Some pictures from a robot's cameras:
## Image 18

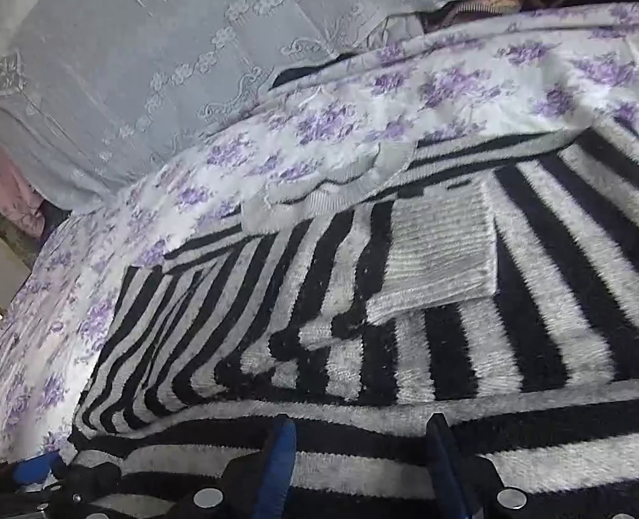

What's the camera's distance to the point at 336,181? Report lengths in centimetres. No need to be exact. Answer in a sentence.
Its depth is about 30 centimeters.
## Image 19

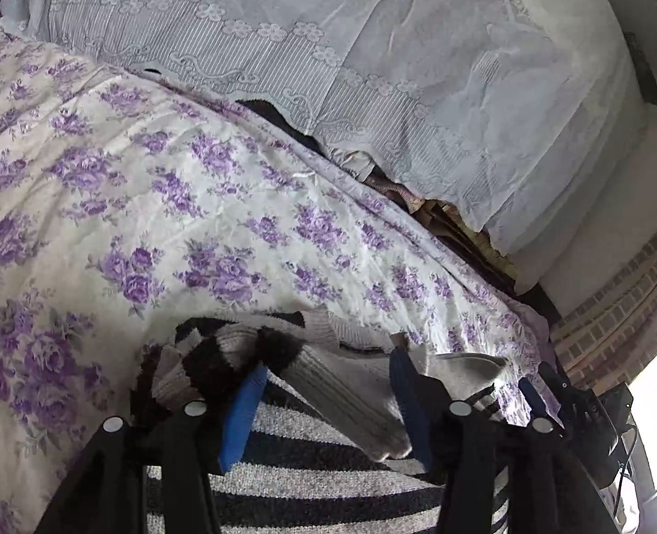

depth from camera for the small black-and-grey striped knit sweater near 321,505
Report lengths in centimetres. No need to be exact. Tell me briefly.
Close to 12 centimeters.
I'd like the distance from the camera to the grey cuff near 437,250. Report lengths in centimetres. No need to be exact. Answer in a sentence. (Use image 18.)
I'd estimate 15 centimeters.
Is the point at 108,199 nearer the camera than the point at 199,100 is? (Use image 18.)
no
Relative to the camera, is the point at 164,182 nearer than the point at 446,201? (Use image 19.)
yes
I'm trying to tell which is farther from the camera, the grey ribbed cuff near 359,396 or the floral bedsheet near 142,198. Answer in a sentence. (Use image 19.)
That's the floral bedsheet.
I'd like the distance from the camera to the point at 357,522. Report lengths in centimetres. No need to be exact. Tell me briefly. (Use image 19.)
Roughly 13 centimeters from the viewpoint.
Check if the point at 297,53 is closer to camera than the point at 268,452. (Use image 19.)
no
